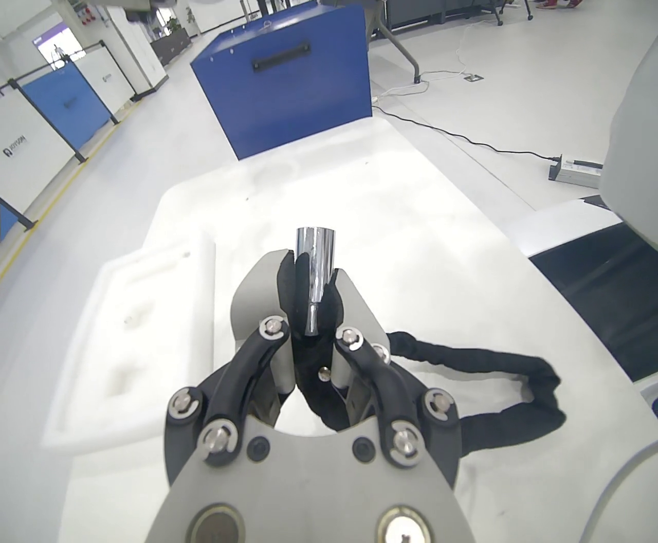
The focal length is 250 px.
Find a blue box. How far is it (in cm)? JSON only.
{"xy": [287, 76], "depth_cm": 56.9}
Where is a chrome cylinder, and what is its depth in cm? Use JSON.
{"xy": [315, 273], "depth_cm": 11.8}
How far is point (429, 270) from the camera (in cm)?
30.8
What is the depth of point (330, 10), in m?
0.504
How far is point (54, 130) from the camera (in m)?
2.850
